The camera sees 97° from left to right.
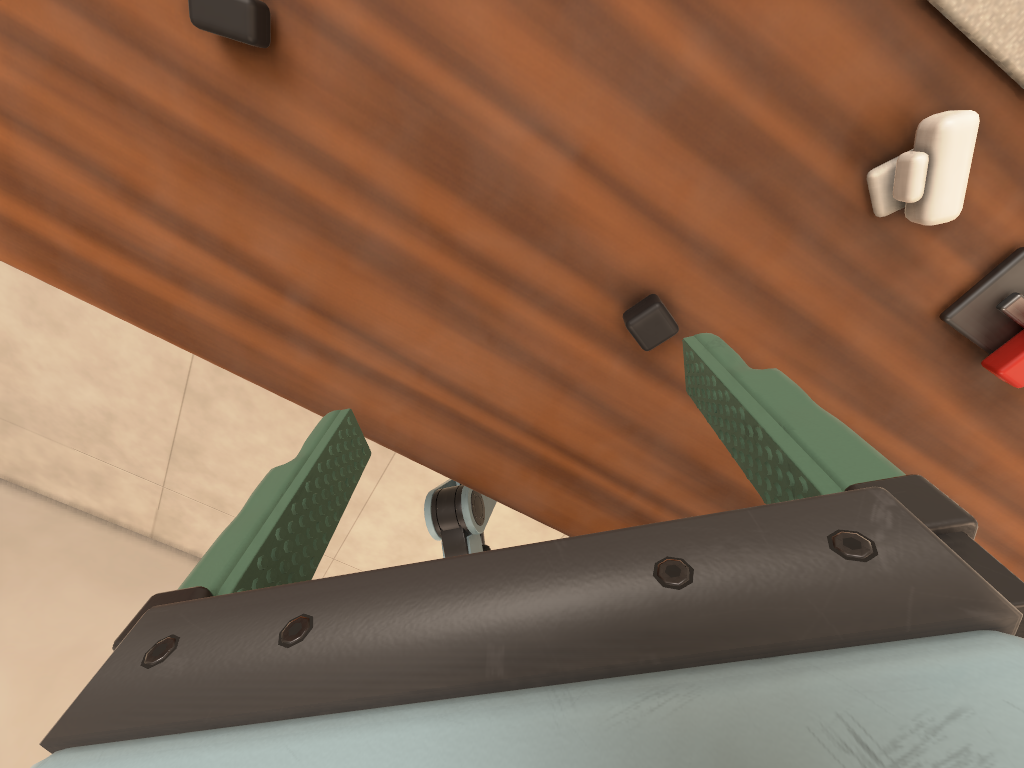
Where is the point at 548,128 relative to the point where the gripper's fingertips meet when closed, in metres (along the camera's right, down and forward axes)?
(0.019, -0.147, 0.097)

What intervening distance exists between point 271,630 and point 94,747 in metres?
0.021

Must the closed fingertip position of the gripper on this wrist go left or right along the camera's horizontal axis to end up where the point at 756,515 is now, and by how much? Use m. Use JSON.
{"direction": "right", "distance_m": 0.031}

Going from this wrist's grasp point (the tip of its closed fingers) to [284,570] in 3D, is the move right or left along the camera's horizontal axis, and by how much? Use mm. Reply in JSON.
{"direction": "left", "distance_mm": 54}

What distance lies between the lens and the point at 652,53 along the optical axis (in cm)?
23.0

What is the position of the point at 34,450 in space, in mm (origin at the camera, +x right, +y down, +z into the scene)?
(-1541, 215, 1457)

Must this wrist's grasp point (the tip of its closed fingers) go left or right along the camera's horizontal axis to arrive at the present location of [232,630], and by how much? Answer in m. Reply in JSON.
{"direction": "left", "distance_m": 0.041}

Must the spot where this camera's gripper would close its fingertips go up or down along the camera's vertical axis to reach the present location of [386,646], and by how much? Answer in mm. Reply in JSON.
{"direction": "down", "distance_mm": 27}

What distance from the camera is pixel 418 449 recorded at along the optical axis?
0.372m

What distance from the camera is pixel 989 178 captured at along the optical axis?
24.5 centimetres

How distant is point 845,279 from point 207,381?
1.449 meters

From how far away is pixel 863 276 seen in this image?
0.276m

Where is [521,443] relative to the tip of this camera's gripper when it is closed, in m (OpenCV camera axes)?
(0.006, 0.042, 0.207)

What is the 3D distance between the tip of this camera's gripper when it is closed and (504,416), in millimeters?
197

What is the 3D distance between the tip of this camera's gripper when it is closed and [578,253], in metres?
0.161

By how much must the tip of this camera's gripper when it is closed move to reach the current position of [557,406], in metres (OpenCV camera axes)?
(0.033, 0.012, 0.187)

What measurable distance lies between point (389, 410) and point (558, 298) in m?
0.159

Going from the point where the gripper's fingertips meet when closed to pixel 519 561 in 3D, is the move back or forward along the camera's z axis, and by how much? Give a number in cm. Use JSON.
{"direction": "back", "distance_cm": 9.0}

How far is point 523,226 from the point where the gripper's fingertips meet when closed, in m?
0.161

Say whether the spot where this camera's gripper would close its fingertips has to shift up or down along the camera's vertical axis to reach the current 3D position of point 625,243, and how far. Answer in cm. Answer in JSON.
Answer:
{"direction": "up", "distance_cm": 9.1}
